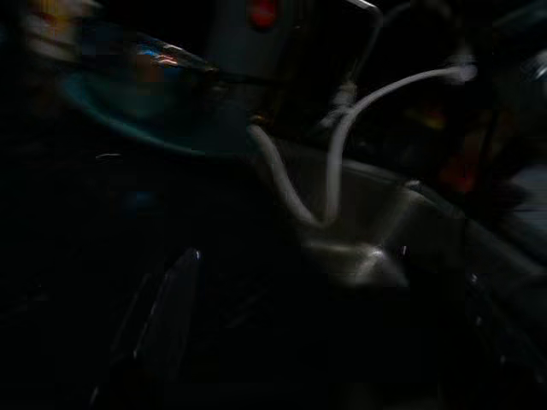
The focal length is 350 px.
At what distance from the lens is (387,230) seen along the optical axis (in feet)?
2.623

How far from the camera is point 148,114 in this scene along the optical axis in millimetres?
356

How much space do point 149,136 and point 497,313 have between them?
0.314 m

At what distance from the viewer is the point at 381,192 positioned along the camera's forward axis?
0.768 meters

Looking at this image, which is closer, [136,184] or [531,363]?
[531,363]

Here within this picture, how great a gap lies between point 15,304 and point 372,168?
27.02 inches

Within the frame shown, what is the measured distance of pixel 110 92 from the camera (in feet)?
1.133

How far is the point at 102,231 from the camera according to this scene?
208 millimetres

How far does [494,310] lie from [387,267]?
74.9 centimetres

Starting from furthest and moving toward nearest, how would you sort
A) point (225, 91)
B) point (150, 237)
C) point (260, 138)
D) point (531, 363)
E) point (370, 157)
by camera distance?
1. point (370, 157)
2. point (260, 138)
3. point (225, 91)
4. point (150, 237)
5. point (531, 363)

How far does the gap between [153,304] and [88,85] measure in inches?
13.97

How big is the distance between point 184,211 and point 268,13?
35.5 cm

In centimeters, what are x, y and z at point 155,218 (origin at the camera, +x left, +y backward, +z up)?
(8.5, -24.4, -1.2)

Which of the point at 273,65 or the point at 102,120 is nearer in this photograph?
the point at 102,120

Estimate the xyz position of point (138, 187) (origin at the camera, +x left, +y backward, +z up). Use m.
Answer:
(0.108, -0.268, 0.010)

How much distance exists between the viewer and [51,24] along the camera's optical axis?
444mm

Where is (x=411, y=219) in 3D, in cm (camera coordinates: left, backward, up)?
(-30.2, -78.2, -4.3)

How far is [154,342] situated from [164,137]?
326 millimetres

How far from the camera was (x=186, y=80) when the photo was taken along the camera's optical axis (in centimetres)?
34.3

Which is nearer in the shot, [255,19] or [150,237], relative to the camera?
[150,237]

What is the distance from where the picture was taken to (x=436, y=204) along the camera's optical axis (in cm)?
76.3

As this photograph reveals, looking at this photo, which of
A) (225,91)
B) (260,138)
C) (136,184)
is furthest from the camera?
(260,138)

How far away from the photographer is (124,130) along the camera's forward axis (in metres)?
0.319
